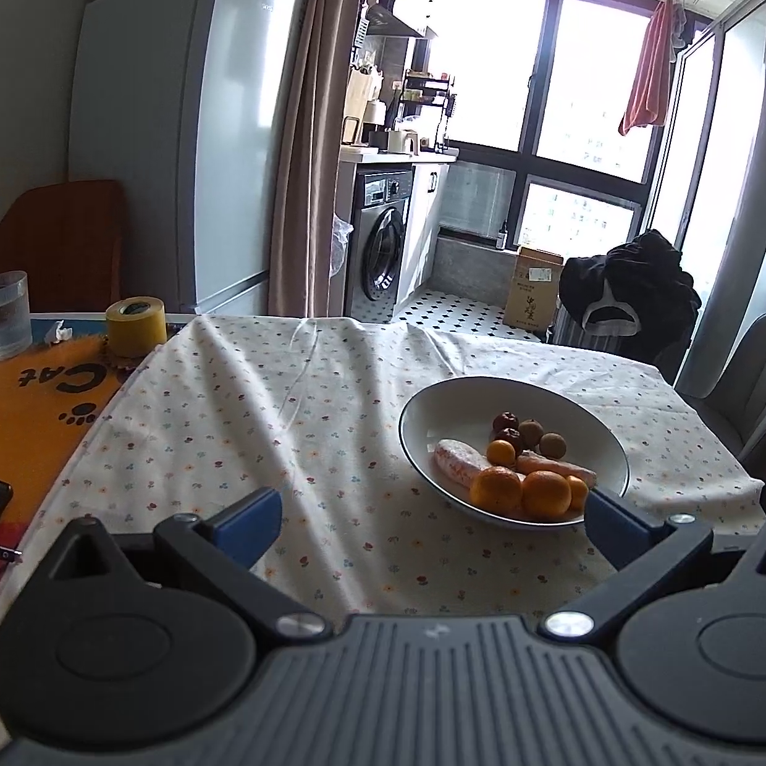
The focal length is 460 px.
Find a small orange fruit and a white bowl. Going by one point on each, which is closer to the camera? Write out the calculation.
Small orange fruit: at (496, 488), depth ≈ 32.6 cm
White bowl: at (459, 408), depth ≈ 44.5 cm
Depths: 32.6 < 44.5
Closer to the camera: small orange fruit
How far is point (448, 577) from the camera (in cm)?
29.7
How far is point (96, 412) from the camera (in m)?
0.37
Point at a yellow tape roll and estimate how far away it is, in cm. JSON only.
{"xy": [136, 322], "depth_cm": 45.1}
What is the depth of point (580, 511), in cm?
35.4
